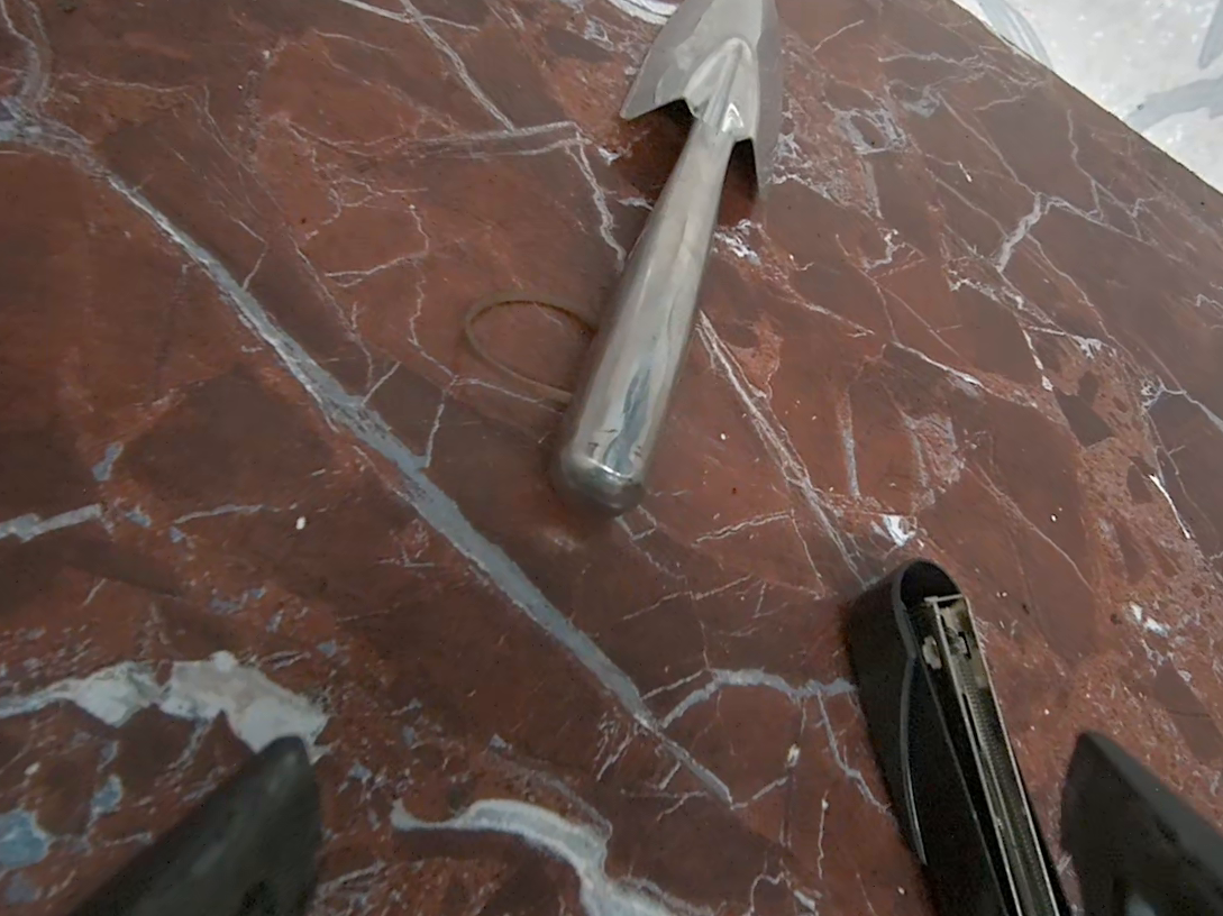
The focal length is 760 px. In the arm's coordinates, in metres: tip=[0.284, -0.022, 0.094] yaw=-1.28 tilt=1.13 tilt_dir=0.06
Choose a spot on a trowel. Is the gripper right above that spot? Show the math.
Trowel: pixel (711, 64)
Spot straight below the gripper: (496, 842)
Offset right in the image ≈ 0.039 m
Offset up in the image ≈ 0.232 m
Image right, in the arm's axes = (cos(yaw), sin(yaw)) = (cos(-1.28), sin(-1.28)) = (0.287, -0.958)
Image up, in the arm's axes = (-sin(yaw), cos(yaw)) = (0.958, 0.287)
Move = offset right × image right + offset up × image up = 0.039 × (0.287, -0.958) + 0.232 × (0.958, 0.287) = (0.233, 0.029) m
Goal = tip + move = (0.284, -0.022) + (0.233, 0.029) = (0.517, 0.007) m
Distance to move = √(0.233² + 0.029²) = 0.235 m
Lined up (within 0.02 m)? 0.235 ≥ 0.02, so no
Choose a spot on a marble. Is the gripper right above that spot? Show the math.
Marble: pixel (120, 83)
Spot straight below the gripper: (496, 842)
Offset right in the image ≈ -0.126 m
Offset up in the image ≈ 0.160 m
Image right, in the arm's axes = (cos(yaw), sin(yaw)) = (cos(-1.28), sin(-1.28)) = (0.287, -0.958)
Image up, in the arm's axes = (-sin(yaw), cos(yaw)) = (0.958, 0.287)
Move = offset right × image right + offset up × image up = -0.126 × (0.287, -0.958) + 0.160 × (0.958, 0.287) = (0.117, 0.167) m
Goal = tip + move = (0.284, -0.022) + (0.117, 0.167) = (0.401, 0.145) m
Distance to move = √(0.117² + 0.167²) = 0.204 m
Lined up (within 0.02 m)? 0.204 ≥ 0.02, so no
